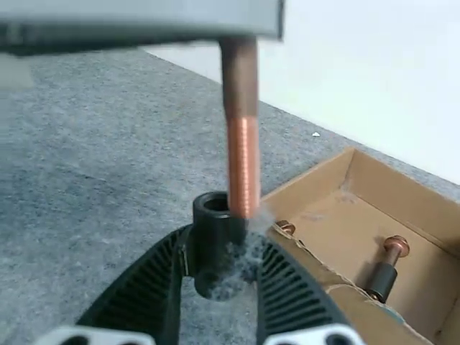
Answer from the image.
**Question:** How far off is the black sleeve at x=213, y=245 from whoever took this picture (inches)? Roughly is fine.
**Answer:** Looks like 4 inches.

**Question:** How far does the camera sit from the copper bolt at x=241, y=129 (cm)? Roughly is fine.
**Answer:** Maybe 10 centimetres.

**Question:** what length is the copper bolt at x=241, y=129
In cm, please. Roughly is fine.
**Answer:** Around 6 centimetres long.

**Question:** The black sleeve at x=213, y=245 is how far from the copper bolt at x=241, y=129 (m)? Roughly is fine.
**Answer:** Straight line: 0.04 metres.

